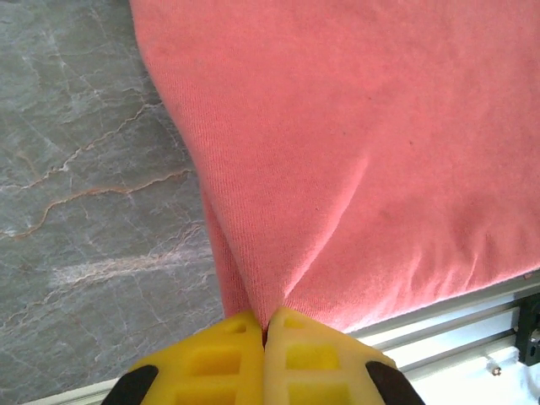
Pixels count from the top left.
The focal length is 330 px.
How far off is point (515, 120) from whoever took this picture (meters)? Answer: 0.235 meters.
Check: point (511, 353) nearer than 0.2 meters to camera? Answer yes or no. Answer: No.
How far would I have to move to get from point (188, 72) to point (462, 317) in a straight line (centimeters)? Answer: 28.8 centimeters.
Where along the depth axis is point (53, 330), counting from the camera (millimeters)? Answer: 174 millimeters.
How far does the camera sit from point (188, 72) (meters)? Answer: 0.146 meters.
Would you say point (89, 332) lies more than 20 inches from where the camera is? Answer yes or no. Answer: No.
